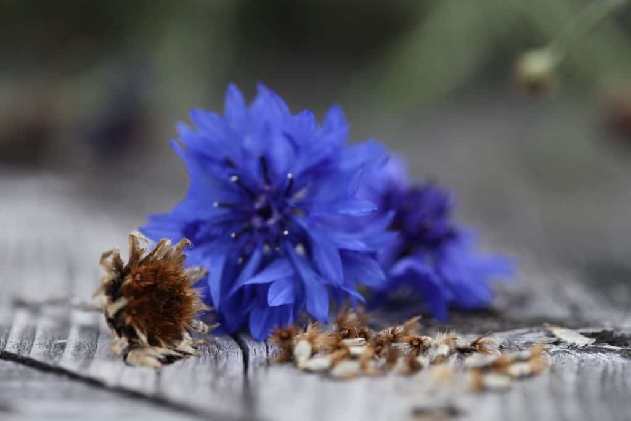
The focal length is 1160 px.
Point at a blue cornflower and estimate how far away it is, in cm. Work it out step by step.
Location: (276, 212)
Endpoints: (232, 85), (312, 316)
Size in the image = sqrt((312 - 232)^2 + (316 - 85)^2) = 244 px
Real size: about 4.0 cm
Depth = focal length * real size / size in the image = 1160 * 4.0 / 244 = 19.0 cm
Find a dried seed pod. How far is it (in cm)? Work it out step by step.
Location: (151, 303)
Endpoints: (138, 233), (162, 363)
Size in the image = sqrt((162 - 138)^2 + (363 - 233)^2) = 132 px
Real size: about 2.0 cm
Depth = focal length * real size / size in the image = 1160 * 2.0 / 132 = 17.6 cm
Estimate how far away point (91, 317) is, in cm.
19.8
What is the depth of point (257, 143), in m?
0.193
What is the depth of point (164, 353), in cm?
16.9
